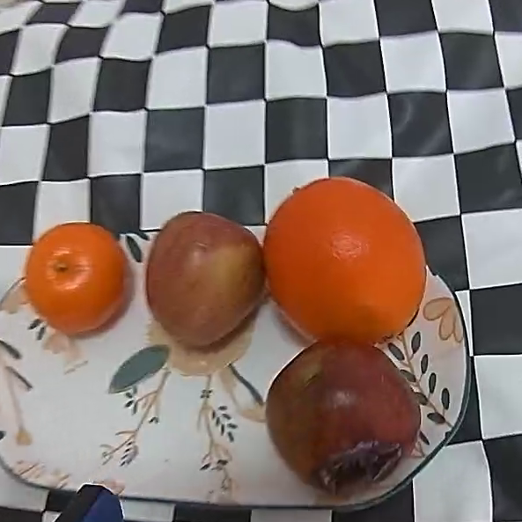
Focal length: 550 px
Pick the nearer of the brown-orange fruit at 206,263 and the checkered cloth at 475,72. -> brown-orange fruit
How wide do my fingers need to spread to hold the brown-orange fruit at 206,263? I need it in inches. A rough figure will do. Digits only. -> 2
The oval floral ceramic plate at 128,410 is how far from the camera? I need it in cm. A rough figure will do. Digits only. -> 28
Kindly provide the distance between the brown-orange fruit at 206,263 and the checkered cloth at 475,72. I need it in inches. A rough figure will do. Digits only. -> 8
